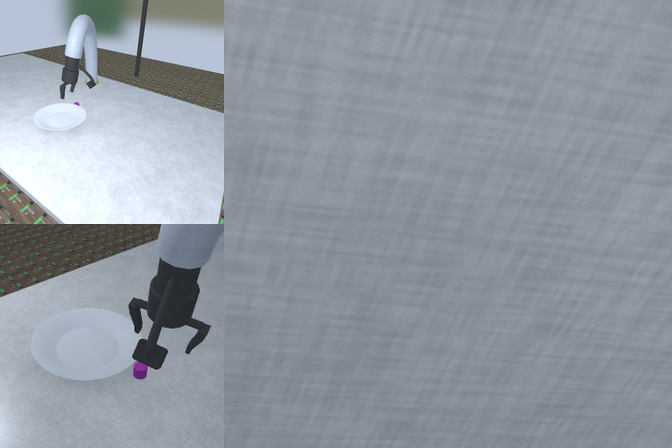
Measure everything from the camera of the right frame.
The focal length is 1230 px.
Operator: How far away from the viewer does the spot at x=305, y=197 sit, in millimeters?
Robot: 186 mm.
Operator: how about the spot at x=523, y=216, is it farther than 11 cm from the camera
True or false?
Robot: True.
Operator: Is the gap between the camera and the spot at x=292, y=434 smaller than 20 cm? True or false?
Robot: False.
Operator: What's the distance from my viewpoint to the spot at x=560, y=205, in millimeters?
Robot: 192 mm.
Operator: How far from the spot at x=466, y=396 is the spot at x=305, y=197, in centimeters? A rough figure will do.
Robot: 7 cm.
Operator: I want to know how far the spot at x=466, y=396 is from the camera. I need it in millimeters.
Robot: 240 mm.
